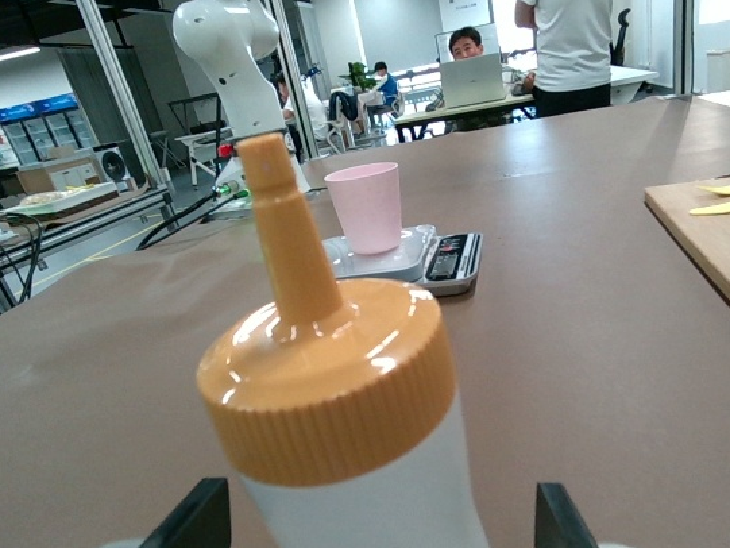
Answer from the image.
[request] If I tell someone to run a cable straight from the camera to one object, which needs more cable, the cup @ (366, 190) or the bottle @ (329, 388)?
[reply] the cup
[request] If the robot collected items in top-down order as shown in the photo, which of the bottle @ (329, 388) or the cup @ (366, 190) would be collected later?
[reply] the bottle
[request] After applying np.flipud to the image, which would appear lower, the cup @ (366, 190) or the bottle @ (329, 388)?
[reply] the cup
